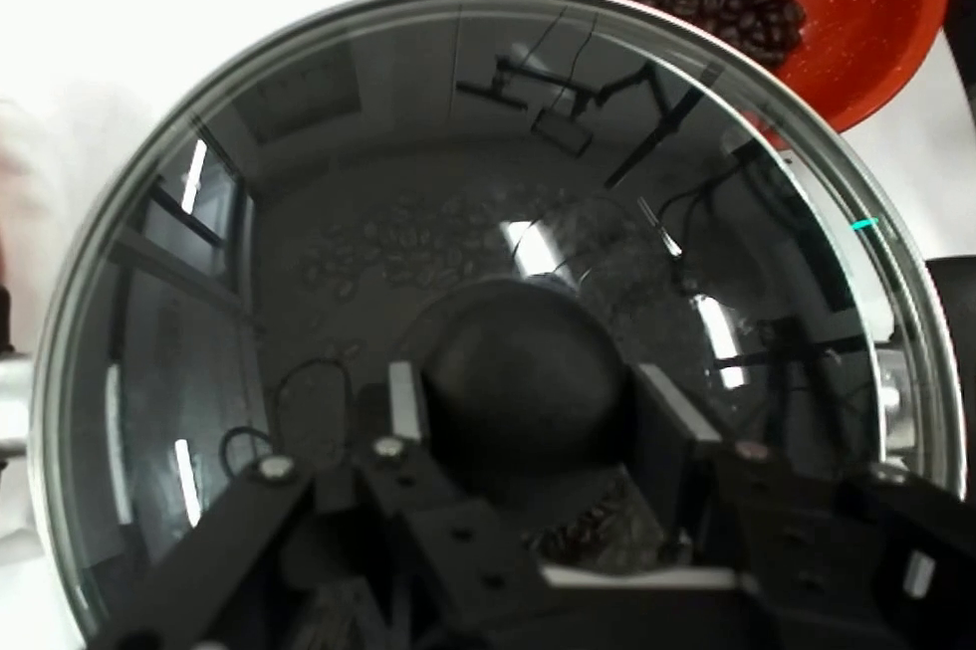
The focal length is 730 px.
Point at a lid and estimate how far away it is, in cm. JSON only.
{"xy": [475, 134], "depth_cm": 22.8}
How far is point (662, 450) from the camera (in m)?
0.144
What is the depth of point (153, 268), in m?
0.214
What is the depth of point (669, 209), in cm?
22.2
